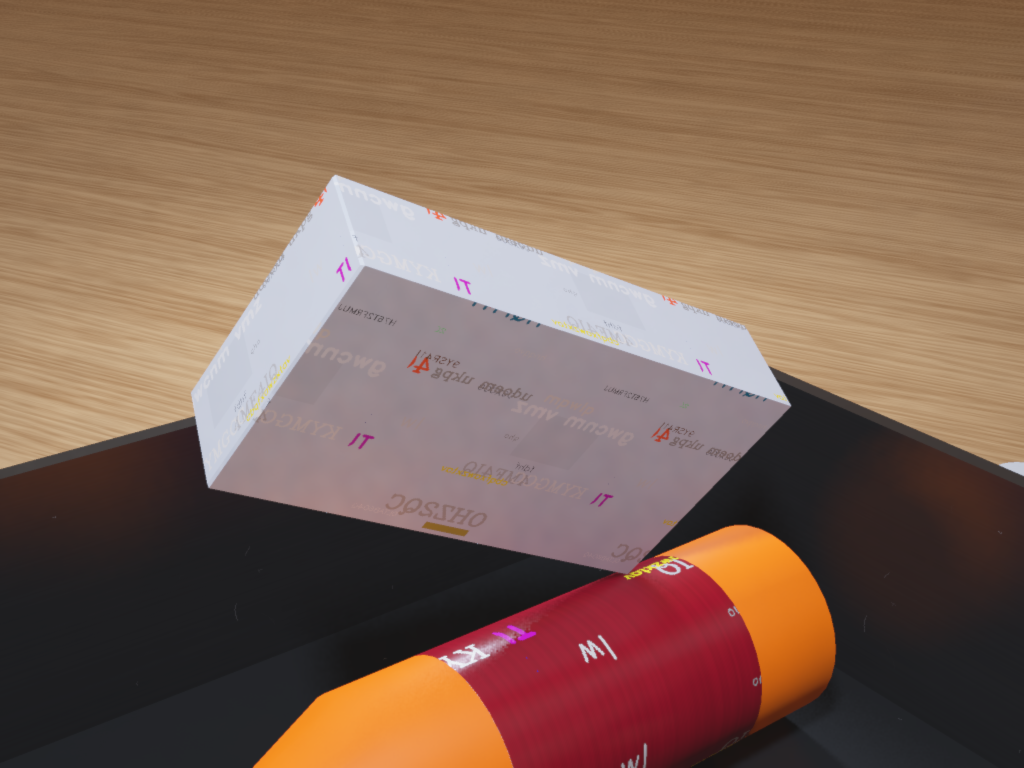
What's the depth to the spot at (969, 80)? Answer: 172.7 cm or so.
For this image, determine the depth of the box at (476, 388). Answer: The box at (476, 388) sits about 42.5 cm away.
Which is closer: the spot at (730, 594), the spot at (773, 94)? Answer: The closer one is the spot at (730, 594).
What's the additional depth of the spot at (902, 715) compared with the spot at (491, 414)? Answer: Estimated 12.8 cm.
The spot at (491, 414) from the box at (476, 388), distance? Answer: approx 1.4 cm
